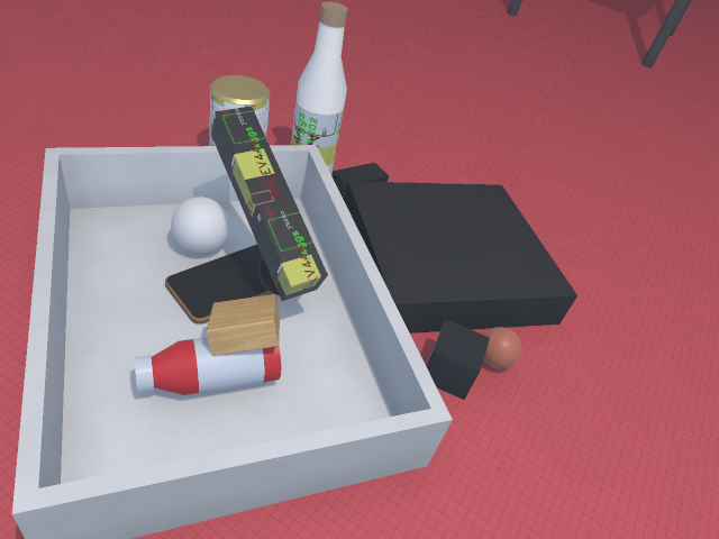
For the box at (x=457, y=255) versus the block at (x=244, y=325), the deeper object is the box.
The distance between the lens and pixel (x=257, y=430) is 479 mm.
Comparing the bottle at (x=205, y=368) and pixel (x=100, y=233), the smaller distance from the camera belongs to the bottle at (x=205, y=368).
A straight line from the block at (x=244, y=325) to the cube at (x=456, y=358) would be 199 mm long.
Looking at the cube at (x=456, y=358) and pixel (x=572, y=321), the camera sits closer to the cube at (x=456, y=358).
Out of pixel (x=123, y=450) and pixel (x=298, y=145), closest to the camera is pixel (x=123, y=450).
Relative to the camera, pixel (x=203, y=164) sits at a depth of 652 mm.
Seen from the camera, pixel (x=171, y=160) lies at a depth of 635 mm.
